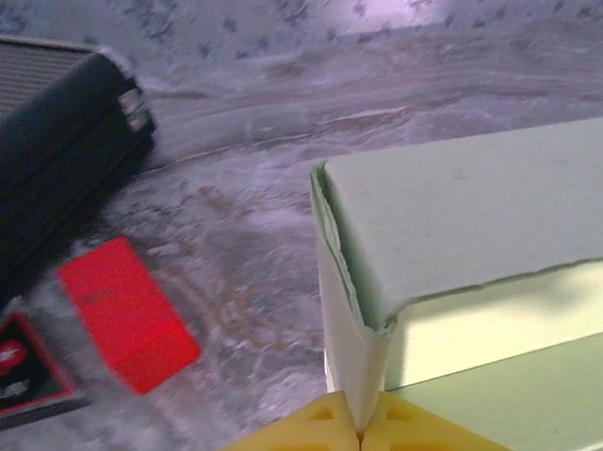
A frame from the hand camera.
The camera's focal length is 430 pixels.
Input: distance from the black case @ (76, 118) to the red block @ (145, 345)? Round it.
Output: About 5 in.
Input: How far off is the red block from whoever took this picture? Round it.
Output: About 6 in.
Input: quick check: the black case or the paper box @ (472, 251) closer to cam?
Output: The paper box.
